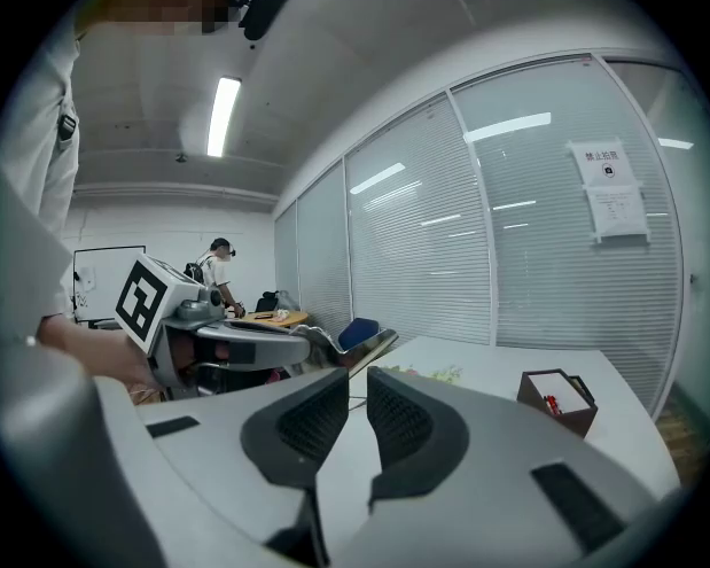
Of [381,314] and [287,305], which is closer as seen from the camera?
[381,314]

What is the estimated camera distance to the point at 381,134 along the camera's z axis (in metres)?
1.179

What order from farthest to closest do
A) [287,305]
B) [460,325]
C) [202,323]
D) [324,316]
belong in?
[287,305] → [324,316] → [460,325] → [202,323]

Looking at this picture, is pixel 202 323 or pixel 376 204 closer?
pixel 202 323

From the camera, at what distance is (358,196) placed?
1.417 metres

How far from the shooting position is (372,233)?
4.344 feet

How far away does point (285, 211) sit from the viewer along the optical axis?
2.719 metres

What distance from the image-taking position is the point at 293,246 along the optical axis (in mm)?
2497

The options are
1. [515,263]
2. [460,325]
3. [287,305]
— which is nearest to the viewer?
[515,263]

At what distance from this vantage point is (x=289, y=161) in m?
2.582

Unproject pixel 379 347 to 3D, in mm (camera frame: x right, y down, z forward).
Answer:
(27, 70, 185)

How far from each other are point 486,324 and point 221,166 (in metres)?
4.408

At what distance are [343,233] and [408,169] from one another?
2.600 ft

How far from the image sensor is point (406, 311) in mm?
1128

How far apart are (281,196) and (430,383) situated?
3.467 m

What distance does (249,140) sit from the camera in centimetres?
227.2

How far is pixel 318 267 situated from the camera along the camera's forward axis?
6.448ft

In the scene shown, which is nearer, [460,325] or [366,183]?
[460,325]

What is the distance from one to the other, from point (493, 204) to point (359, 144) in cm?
128.2

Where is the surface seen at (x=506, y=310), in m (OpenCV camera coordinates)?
(0.751, 0.131, 0.693)

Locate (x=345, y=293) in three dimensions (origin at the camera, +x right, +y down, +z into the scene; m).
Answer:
(-0.085, 0.085, 1.597)

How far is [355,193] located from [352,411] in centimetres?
155.4

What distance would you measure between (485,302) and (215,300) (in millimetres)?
1026
